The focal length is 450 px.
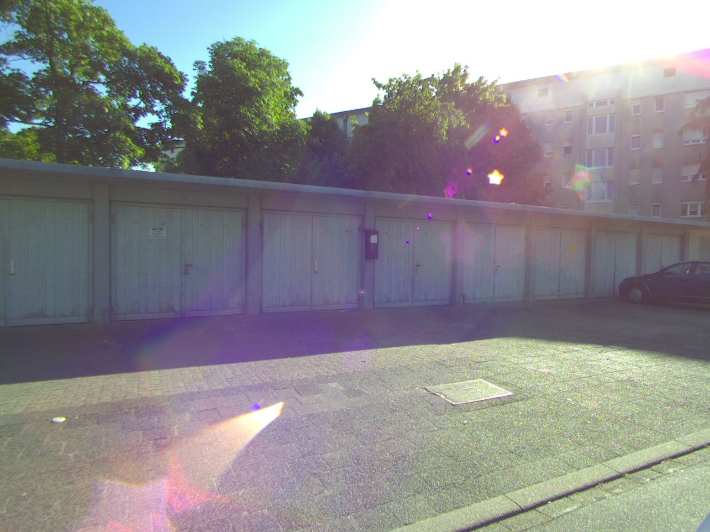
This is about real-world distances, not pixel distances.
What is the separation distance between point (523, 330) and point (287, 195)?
5.78 metres

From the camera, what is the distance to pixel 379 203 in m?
11.3

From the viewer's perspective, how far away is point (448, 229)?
40.7 ft

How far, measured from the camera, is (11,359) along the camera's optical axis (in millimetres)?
6172

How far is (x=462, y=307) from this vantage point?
11.6m

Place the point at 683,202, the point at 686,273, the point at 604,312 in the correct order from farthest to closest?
1. the point at 683,202
2. the point at 686,273
3. the point at 604,312

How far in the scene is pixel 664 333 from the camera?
8.09 meters

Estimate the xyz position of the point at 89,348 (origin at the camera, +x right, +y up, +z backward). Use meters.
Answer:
(-3.88, -1.16, -6.89)

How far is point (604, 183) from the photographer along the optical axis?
38.6 meters

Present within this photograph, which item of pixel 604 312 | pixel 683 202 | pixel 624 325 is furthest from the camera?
pixel 683 202

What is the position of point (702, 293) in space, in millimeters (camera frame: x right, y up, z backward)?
(9962, -758, -12428)

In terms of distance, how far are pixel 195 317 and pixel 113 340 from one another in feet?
7.13

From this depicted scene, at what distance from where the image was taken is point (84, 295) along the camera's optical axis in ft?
29.1

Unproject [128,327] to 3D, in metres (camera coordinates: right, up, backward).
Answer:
(-4.01, -1.05, -8.30)

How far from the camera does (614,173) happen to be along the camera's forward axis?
35.6m

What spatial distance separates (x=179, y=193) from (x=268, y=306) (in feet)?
9.79

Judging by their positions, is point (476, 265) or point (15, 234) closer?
point (15, 234)

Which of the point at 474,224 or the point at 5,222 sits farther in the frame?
the point at 474,224

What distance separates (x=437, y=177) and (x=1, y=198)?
16.6 metres

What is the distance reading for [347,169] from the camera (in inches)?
988

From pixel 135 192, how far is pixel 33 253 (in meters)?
2.00

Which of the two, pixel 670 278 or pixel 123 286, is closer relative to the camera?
pixel 123 286

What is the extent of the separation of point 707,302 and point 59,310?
17312 mm
